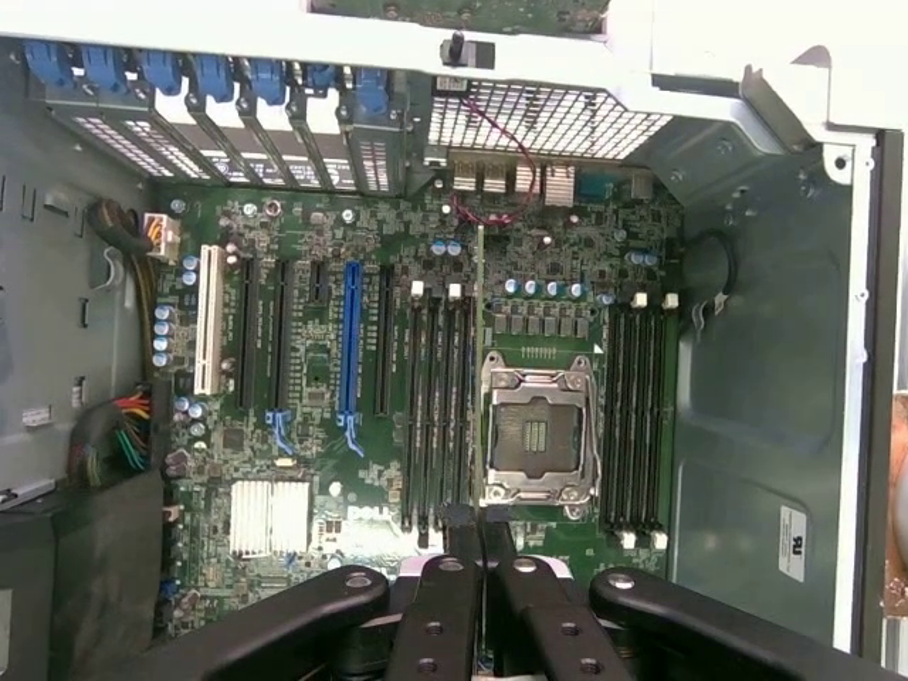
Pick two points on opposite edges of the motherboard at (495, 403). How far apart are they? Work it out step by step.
Physical size ≈ 30.7 cm
Edges: (173, 410), (672, 400)
Size in the image = √((672 - 173)² + (410 - 400)²) = 499 px
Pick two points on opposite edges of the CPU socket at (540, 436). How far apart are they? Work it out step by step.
Physical size ≈ 8.4 cm
Edges: (540, 504), (541, 369)
Size in the image = √((541 - 540)² + (504 - 369)²) = 135 px
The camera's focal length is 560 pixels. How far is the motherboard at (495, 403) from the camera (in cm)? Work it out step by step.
Depth = focal length × physical size / size in the image = 560 × 30.7 / 499 = 34.5 cm
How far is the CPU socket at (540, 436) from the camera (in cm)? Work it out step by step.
Depth = focal length × physical size / size in the image = 560 × 8.4 / 135 = 34.8 cm
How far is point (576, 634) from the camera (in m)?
0.084
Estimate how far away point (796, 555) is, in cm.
24.6
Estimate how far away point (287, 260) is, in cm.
33.6
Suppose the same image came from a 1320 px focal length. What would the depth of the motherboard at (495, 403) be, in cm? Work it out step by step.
Depth = focal length × physical size / size in the image = 1320 × 30.7 / 499 = 81.2 cm
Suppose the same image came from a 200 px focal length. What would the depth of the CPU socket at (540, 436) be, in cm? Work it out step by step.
Depth = focal length × physical size / size in the image = 200 × 8.4 / 135 = 12.4 cm
